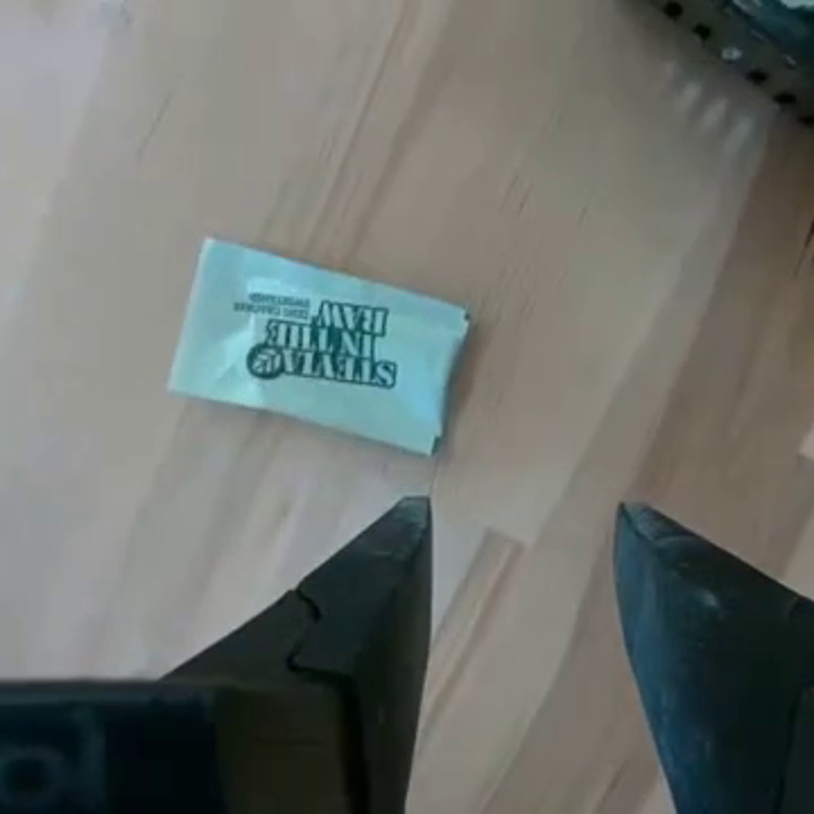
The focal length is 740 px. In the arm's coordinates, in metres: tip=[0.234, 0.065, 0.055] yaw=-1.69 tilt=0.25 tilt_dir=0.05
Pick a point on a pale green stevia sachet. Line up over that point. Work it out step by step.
Pale green stevia sachet: pixel (317, 347)
Going straight down, the gripper lands at: (522, 468)
Gap right in the image ≈ -0.046 m
Gap up in the image ≈ 0.029 m
Image right, in the arm's axes = (cos(yaw), sin(yaw)) = (cos(-1.69), sin(-1.69)) = (-0.119, -0.993)
Image up, in the arm's axes = (-sin(yaw), cos(yaw)) = (0.993, -0.119)
Move = gap right × image right + gap up × image up = -0.046 × (-0.119, -0.993) + 0.029 × (0.993, -0.119) = (0.034, 0.042) m
Target = tip + move = (0.234, 0.065) + (0.034, 0.042) = (0.268, 0.107) m
Length of the move = √(0.034² + 0.042²) = 0.054 m
Lined up before moving (within 0.02 m)? 0.054 ≥ 0.02, so no
